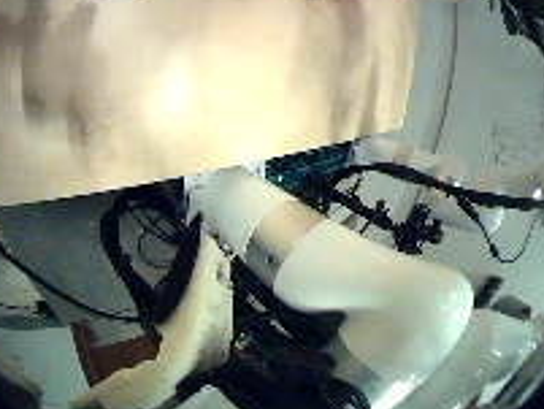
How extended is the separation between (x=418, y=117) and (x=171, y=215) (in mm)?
1361

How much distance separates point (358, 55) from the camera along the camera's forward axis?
306 millimetres

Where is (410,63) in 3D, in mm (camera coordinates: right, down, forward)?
(545, -487, 558)

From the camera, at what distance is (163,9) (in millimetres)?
98

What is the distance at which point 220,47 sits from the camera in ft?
0.49

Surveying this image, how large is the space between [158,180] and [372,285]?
0.20 metres

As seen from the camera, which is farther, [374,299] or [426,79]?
[426,79]

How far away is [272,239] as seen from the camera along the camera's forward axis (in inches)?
7.62

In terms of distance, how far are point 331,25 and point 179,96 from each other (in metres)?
0.26

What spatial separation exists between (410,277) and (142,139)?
24.3 cm

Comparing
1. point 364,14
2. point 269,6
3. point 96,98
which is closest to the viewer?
point 96,98

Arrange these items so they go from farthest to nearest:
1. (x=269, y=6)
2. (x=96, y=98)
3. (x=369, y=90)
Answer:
(x=369, y=90) > (x=269, y=6) > (x=96, y=98)

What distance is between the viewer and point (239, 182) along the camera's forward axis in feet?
0.78

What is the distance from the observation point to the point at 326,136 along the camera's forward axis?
0.35 m

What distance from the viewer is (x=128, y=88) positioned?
12.1cm

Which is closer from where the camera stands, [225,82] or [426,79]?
[225,82]

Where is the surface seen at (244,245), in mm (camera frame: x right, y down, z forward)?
(-26, 41, 211)

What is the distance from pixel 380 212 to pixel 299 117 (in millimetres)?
241

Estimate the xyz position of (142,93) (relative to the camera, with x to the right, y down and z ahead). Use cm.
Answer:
(-10.8, -8.3, 13.0)

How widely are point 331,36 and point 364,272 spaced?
12.35 inches

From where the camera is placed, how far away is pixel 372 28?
11.65 inches

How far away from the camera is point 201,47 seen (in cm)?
13.8

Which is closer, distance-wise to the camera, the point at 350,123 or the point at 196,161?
the point at 196,161
